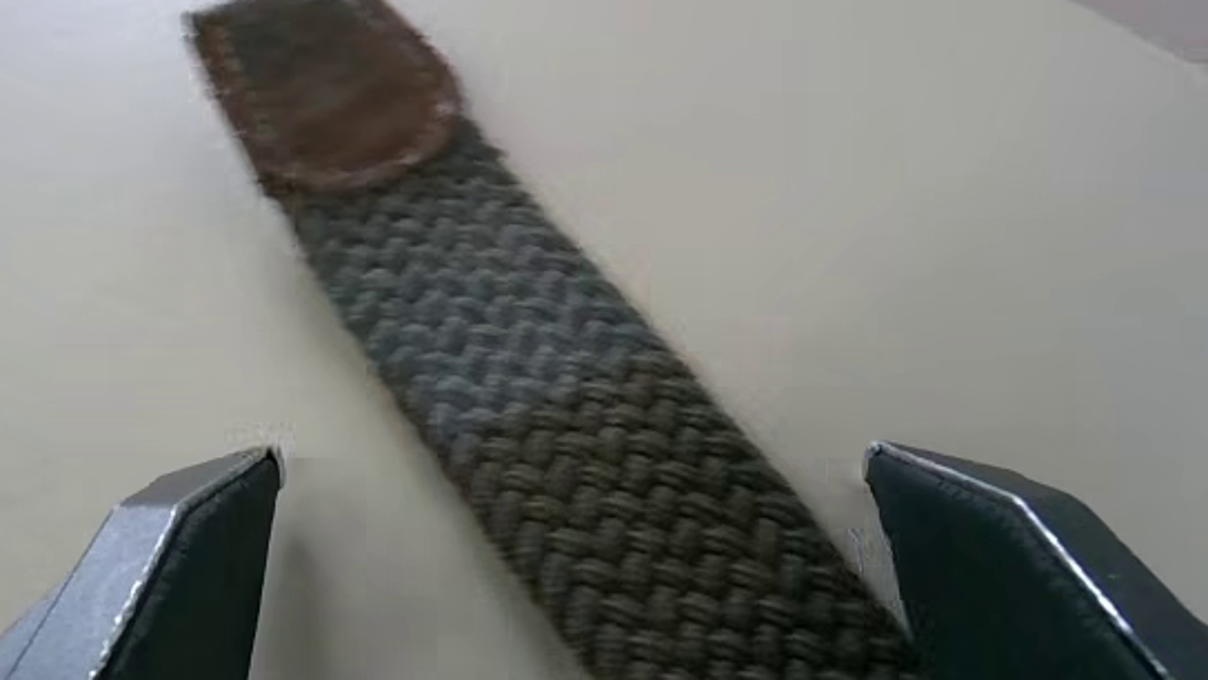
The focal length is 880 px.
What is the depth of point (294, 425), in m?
0.117
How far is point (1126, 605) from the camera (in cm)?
6.4
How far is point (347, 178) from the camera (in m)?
0.117
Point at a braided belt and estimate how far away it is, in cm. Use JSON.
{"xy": [576, 470], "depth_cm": 9.3}
